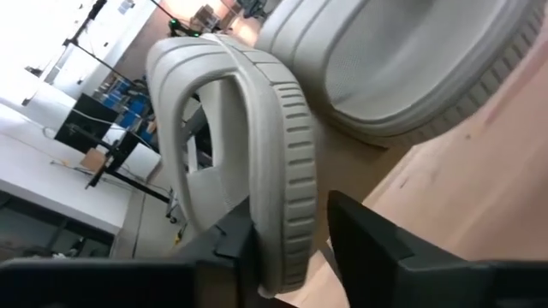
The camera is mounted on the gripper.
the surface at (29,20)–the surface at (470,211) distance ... 4702 millimetres
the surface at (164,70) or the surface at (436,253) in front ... the surface at (436,253)
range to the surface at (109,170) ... 2482 millimetres
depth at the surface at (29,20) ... 3312 millimetres
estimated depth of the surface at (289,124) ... 81 millimetres
